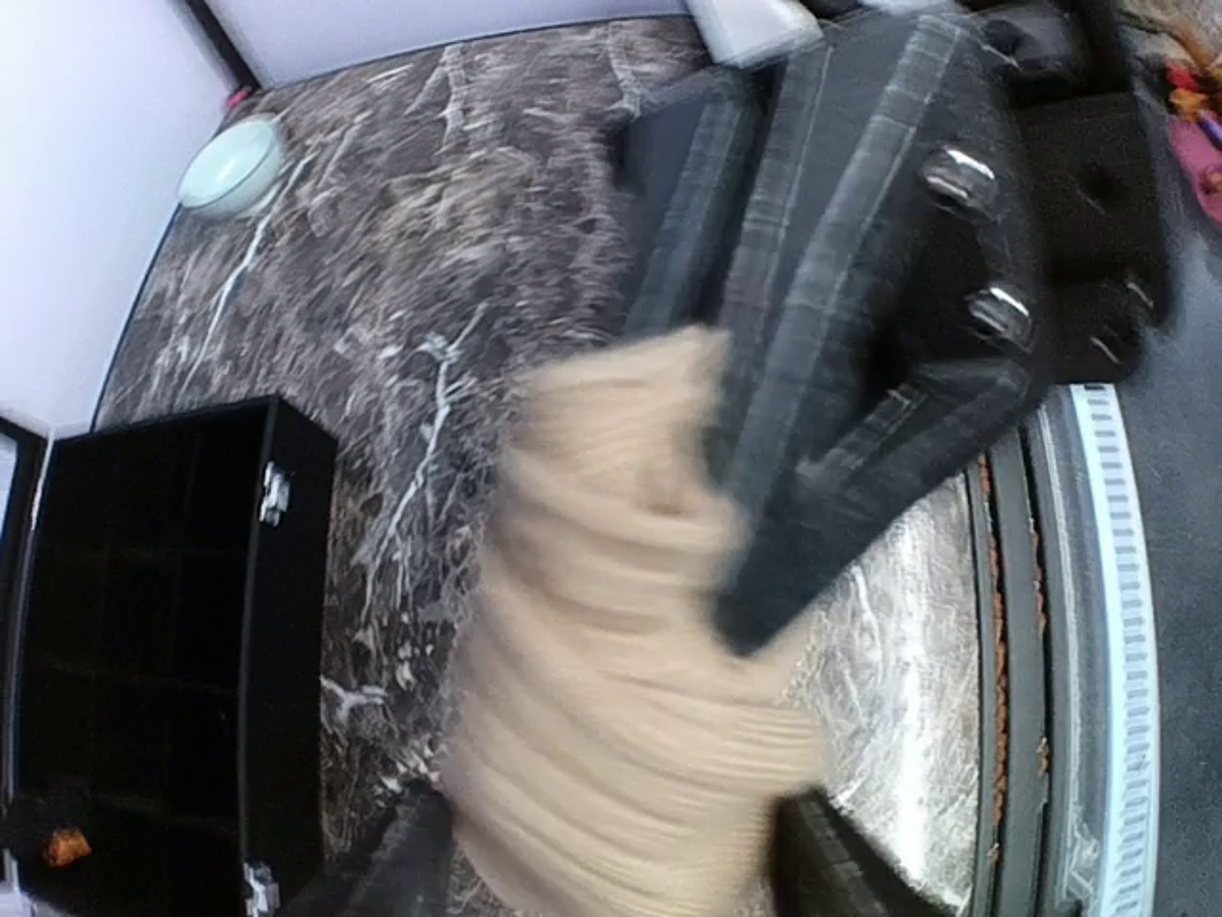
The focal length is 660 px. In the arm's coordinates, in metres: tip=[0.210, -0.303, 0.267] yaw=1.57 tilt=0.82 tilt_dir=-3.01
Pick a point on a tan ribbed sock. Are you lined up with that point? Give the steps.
Tan ribbed sock: at (625, 753)
Spot straight below the gripper: (611, 808)
Offset right in the image ≈ 0.007 m
Offset up in the image ≈ 0.012 m
Image right, in the arm's axes = (cos(yaw), sin(yaw)) = (cos(1.57), sin(1.57)) = (0.001, 1.000)
Image up, in the arm's axes = (-sin(yaw), cos(yaw)) = (-1.000, 0.001)
Move = offset right × image right + offset up × image up = 0.007 × (0.001, 1.000) + 0.012 × (-1.000, 0.001) = (-0.012, 0.007) m
Target = tip + move = (0.210, -0.303) + (-0.012, 0.007) = (0.198, -0.296) m
Distance to move = √((-0.012)² + 0.007²) = 0.014 m
Lined up (within 0.02 m)? 0.014 < 0.02, so yes
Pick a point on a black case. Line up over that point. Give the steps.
Black case: at (167, 629)
Spot straight below the gripper: (611, 808)
Offset right in the image ≈ -0.314 m
Offset up in the image ≈ 0.052 m
Image right, in the arm's axes = (cos(yaw), sin(yaw)) = (cos(1.57), sin(1.57)) = (0.001, 1.000)
Image up, in the arm's axes = (-sin(yaw), cos(yaw)) = (-1.000, 0.001)
Move = offset right × image right + offset up × image up = -0.314 × (0.001, 1.000) + 0.052 × (-1.000, 0.001) = (-0.052, -0.314) m
Target = tip + move = (0.210, -0.303) + (-0.052, -0.314) = (0.158, -0.617) m
Distance to move = √((-0.052)² + (-0.314)²) = 0.318 m
Lined up before moving (within 0.02 m)? 0.318 ≥ 0.02, so no
